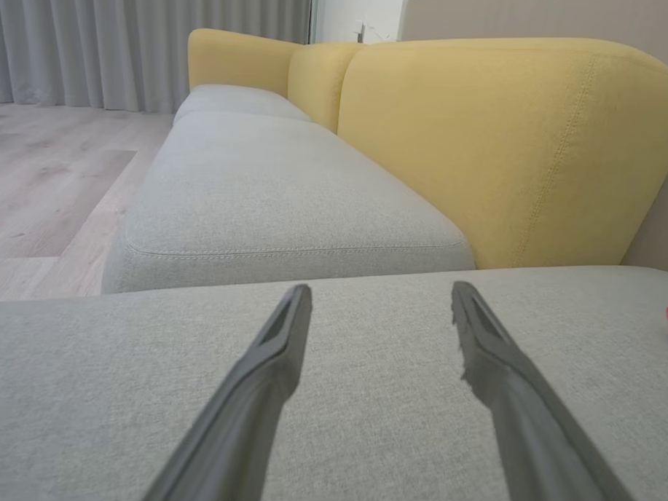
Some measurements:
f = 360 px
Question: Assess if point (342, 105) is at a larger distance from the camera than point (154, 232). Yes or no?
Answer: yes

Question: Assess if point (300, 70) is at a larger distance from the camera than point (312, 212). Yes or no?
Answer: yes

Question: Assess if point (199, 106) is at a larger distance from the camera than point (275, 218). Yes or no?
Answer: yes

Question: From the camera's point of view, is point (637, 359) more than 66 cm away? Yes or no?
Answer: no

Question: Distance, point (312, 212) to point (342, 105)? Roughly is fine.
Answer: about 100 cm

